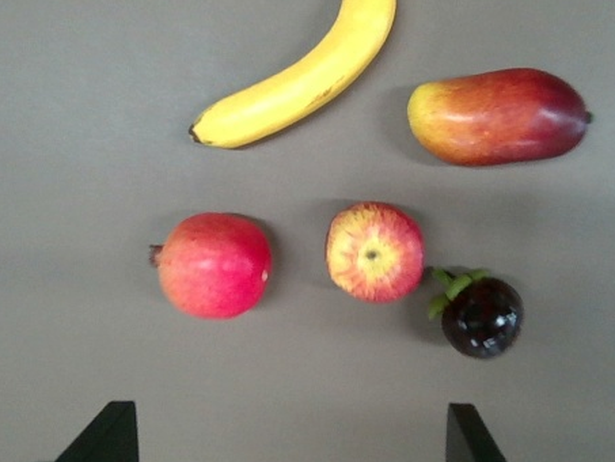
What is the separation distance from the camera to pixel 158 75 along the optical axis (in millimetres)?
406

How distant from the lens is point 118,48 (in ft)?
1.331

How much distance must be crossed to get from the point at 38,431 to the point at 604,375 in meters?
0.475

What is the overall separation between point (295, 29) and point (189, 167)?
0.436ft

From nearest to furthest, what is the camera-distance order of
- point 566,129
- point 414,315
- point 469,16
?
point 566,129 → point 469,16 → point 414,315

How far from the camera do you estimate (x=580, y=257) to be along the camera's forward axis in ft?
1.319

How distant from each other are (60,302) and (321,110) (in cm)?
26.3

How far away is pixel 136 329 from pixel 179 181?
0.128m

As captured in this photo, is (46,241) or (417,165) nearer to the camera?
(417,165)

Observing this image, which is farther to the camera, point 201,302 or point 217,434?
point 217,434

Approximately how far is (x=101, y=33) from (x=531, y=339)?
41.2 centimetres

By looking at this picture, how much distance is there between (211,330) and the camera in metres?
0.432

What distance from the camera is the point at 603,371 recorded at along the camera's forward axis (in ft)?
1.355

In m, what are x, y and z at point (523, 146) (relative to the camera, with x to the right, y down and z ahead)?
(0.142, -0.056, 0.342)

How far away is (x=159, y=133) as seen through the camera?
0.412 metres

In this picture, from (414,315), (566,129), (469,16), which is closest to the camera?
(566,129)

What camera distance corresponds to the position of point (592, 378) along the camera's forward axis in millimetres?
414

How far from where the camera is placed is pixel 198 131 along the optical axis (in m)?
0.380

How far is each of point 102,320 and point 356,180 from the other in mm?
237

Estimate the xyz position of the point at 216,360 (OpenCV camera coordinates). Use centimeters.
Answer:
(-7.5, 10.7, 43.5)

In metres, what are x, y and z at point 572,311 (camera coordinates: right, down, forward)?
(0.210, 0.064, 0.408)

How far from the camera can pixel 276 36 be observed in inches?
15.59

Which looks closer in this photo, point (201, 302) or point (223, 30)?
point (201, 302)
